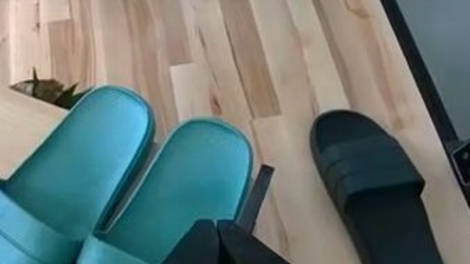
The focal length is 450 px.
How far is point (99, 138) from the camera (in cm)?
38.9
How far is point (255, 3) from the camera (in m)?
0.66
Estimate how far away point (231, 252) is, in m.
0.09
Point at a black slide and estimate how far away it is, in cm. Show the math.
Location: (374, 181)
Opposite edges: (345, 224), (422, 188)
Size in pixels = √((422 − 345)² + (224 − 188)²) = 85 px
Real size ≈ 9.1 cm
Depth = focal length × real size ÷ size in pixels = 450 × 9.1 ÷ 85 = 48.2 cm
